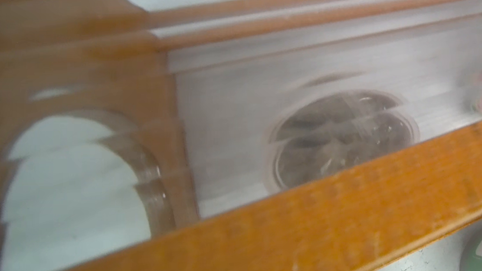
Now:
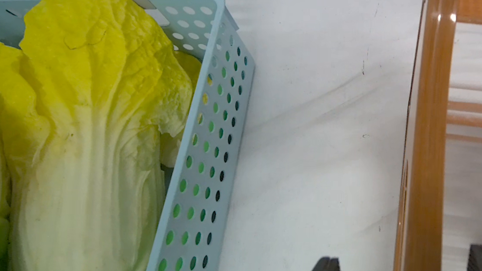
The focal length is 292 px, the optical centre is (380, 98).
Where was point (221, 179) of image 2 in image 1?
out of view
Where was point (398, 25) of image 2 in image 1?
out of view
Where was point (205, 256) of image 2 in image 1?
out of view
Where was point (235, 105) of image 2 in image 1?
out of view
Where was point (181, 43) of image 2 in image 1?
out of view
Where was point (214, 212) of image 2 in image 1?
out of view
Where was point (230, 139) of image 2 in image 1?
out of view
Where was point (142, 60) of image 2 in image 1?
out of view
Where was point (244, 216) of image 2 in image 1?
out of view
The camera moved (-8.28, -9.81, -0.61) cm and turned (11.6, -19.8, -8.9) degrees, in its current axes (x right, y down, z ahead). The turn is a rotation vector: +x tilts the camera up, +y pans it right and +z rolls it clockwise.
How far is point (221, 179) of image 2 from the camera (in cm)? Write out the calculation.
Same point in image 1: out of view, so can't triangulate
Depth by eye ≈ 23.9 cm
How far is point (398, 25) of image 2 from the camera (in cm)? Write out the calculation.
Same point in image 1: out of view, so can't triangulate
Depth by eye ≈ 33.2 cm
